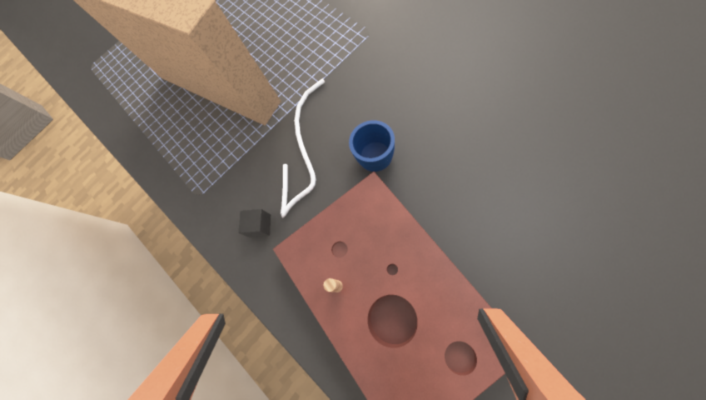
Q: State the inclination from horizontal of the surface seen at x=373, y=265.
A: about 0°
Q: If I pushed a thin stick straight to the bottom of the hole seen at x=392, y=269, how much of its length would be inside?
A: about 0.8 cm
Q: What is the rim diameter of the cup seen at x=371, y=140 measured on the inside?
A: about 3.8 cm
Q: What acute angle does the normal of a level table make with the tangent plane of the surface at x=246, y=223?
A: about 90°
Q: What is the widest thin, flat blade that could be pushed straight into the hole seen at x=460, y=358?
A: about 2.5 cm
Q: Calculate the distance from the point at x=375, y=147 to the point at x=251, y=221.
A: about 15.3 cm
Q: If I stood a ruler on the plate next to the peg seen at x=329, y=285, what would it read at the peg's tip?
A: about 2.7 cm
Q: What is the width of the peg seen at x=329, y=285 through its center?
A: about 1.0 cm
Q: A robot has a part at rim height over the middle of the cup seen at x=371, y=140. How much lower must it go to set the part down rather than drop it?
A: about 3.3 cm
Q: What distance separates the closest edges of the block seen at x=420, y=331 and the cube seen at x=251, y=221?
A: about 2.5 cm
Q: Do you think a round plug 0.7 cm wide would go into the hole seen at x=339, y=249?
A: yes
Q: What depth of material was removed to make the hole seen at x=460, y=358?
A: about 1.0 cm
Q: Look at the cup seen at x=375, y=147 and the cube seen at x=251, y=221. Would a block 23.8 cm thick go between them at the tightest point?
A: no
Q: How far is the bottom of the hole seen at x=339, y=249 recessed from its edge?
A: about 0.4 cm
